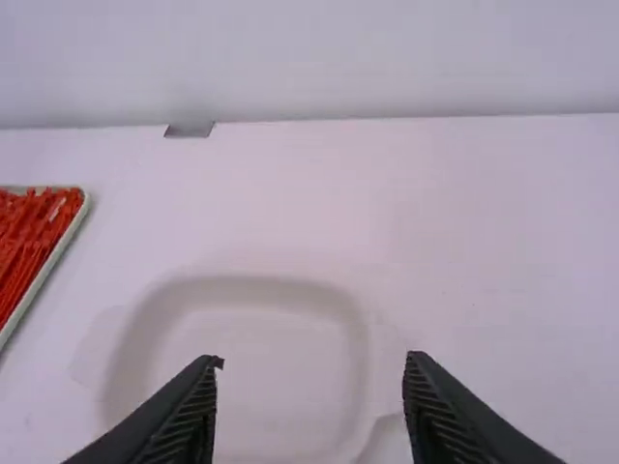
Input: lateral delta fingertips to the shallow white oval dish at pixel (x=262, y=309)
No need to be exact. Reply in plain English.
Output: Close to 4 cm left.
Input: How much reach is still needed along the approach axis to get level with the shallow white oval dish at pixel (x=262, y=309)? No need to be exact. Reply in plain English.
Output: Close to 19 cm.
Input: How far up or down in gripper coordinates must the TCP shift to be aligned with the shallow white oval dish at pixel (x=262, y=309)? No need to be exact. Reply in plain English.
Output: Move 12 cm down.
